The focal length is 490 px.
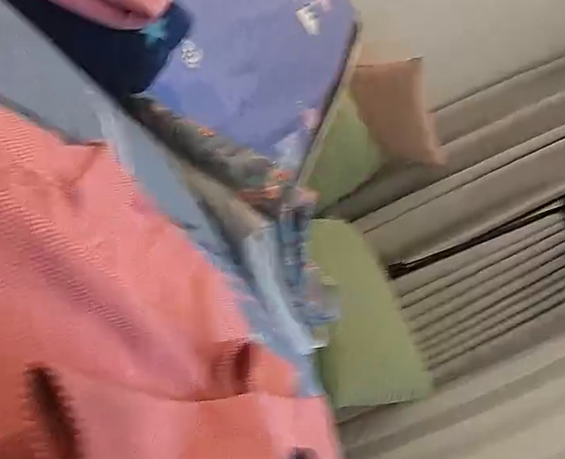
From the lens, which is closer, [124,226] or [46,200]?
[46,200]

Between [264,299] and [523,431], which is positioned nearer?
[264,299]

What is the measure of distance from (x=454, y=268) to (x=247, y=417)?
133.7 cm

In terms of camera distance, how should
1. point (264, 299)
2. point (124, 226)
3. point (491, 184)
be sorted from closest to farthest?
point (124, 226) < point (264, 299) < point (491, 184)

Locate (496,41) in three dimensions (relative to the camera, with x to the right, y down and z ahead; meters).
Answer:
(0.792, -0.710, 1.579)

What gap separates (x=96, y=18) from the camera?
0.32 meters

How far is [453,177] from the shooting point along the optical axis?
5.161 feet

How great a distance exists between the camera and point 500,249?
1.39 m

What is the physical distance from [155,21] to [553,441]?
4.311 feet

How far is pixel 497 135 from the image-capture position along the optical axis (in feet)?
5.21

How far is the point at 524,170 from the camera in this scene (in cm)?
148.6

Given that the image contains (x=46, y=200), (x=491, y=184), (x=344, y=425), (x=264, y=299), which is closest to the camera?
(x=46, y=200)

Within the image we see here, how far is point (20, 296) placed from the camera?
0.401 feet

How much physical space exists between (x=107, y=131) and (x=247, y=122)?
746 millimetres

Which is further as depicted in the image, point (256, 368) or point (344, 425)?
point (344, 425)

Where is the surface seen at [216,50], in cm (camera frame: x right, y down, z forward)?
(-10.9, -34.0, 88.0)

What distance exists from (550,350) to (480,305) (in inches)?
9.67

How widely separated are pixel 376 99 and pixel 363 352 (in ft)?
2.44

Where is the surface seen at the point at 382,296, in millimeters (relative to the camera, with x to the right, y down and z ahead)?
(263, 165, 1266)

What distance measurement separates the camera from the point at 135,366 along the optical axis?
0.16 m

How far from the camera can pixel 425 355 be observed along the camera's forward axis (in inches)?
51.69

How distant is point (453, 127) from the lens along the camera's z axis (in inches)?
66.34

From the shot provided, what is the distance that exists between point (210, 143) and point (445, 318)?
1.12 meters
